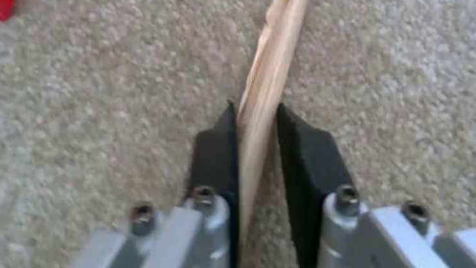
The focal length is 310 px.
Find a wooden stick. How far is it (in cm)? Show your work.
Position in the image: (261, 97)
Edges: (253, 62), (287, 71)
Size in pixels = √((287 - 253)² + (71 - 62)²) = 35 px
Real size ≈ 1.5 cm
Depth = focal length · real size / size in pixels = 310 · 1.5 / 35 = 13.3 cm
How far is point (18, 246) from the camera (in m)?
0.11
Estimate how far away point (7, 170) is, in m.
0.12
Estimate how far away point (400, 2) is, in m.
0.15
